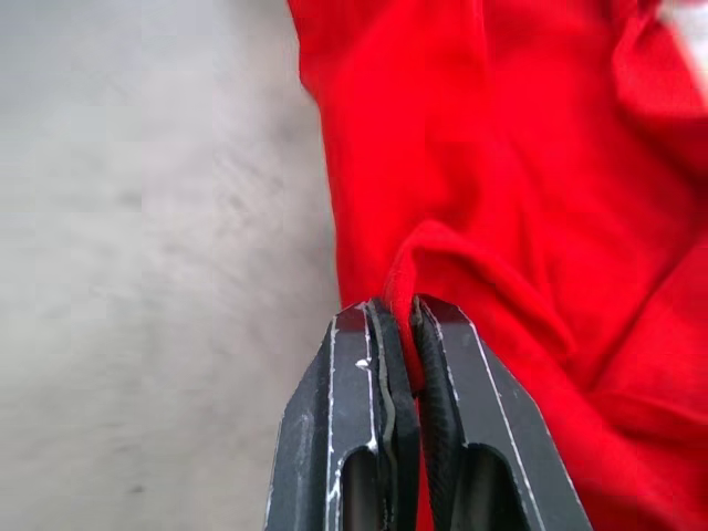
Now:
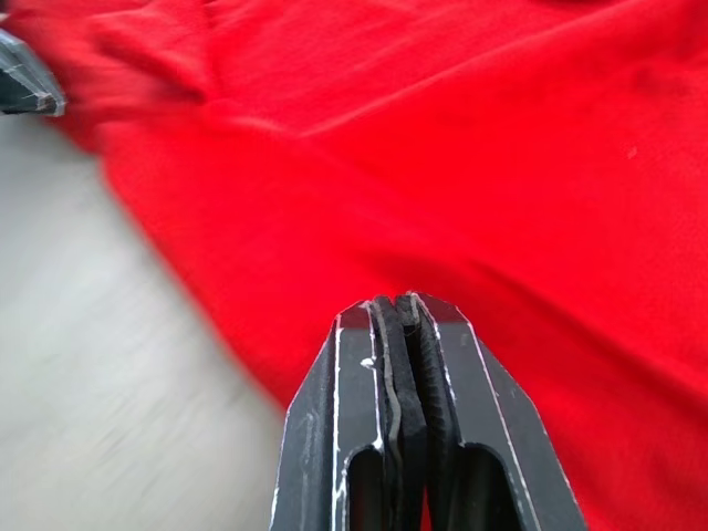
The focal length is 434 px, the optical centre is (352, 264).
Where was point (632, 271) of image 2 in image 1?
hidden
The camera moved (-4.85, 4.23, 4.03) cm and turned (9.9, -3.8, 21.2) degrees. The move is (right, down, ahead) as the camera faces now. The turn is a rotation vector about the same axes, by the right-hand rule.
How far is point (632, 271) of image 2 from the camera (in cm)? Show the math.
Match in image 1: hidden, so can't triangulate
Depth by eye ≈ 10.7 cm
